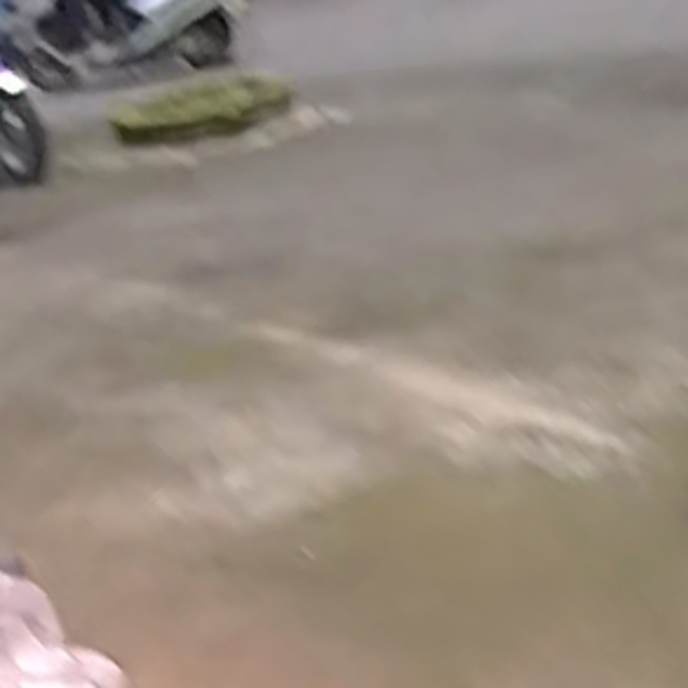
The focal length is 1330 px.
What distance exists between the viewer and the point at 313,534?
1.989 metres

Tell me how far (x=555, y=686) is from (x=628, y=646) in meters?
0.117

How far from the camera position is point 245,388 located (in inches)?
99.46

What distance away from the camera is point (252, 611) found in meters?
1.811

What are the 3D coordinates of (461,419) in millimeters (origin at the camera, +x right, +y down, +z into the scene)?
(208, 137, 2435)

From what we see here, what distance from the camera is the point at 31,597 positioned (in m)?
1.282

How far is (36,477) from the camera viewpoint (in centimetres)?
262.0

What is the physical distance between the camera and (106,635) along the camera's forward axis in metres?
1.803

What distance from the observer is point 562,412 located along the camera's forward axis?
251.9cm

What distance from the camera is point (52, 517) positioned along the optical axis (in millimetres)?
2205

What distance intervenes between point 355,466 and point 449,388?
1.188 feet

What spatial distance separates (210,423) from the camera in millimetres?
2518

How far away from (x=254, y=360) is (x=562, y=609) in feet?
3.540

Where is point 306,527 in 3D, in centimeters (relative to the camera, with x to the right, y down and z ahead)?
(-5.6, 27.8, 201.6)

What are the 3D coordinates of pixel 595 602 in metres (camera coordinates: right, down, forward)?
(0.309, 0.320, 1.672)
